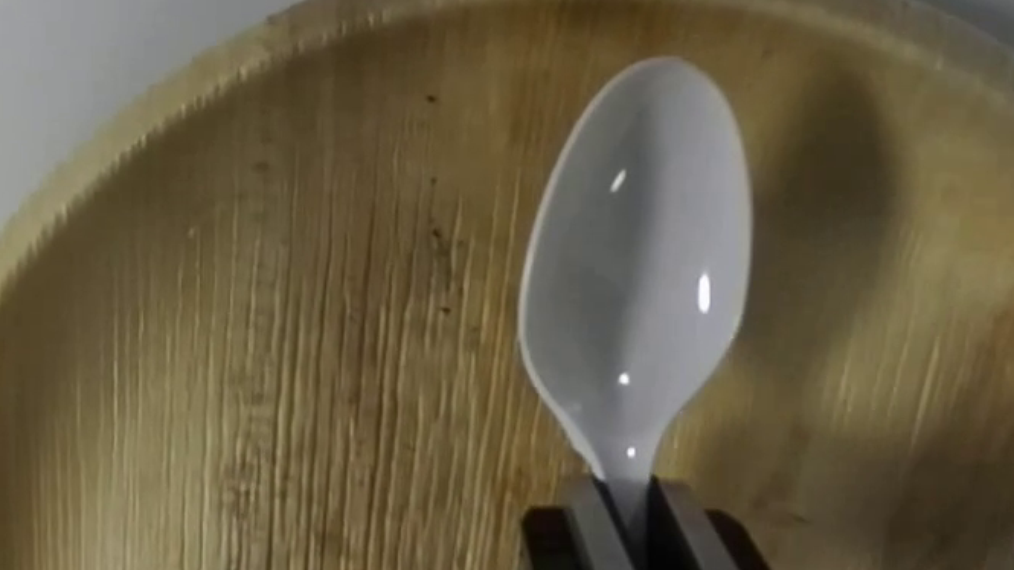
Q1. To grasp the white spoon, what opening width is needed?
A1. Approximately 3.6cm

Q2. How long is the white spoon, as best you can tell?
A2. Approximately 6.3cm

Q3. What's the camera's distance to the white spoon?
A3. Approximately 16.8cm

